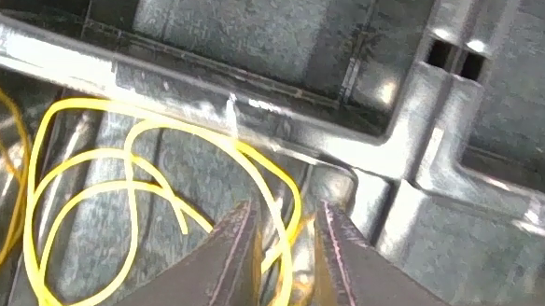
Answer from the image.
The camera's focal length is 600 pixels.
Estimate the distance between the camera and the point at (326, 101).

22.2 cm

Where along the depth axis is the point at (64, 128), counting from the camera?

23.1 cm

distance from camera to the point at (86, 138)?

23.3 cm

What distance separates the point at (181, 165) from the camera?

23.8 cm

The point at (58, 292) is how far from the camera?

24.8 cm

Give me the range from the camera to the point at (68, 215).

24.0 cm

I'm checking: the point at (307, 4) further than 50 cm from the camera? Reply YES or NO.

NO

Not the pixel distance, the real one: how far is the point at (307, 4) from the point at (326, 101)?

3.6 cm

